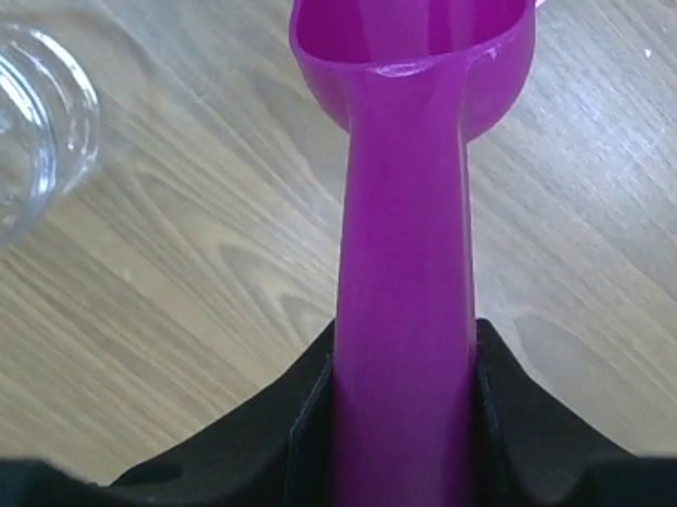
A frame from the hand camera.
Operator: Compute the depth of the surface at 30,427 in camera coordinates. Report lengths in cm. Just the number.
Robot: 37
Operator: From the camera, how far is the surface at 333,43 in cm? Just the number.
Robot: 18
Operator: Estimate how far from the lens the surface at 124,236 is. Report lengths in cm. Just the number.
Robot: 33
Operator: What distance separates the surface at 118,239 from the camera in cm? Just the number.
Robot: 33
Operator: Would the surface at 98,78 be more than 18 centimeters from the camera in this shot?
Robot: yes
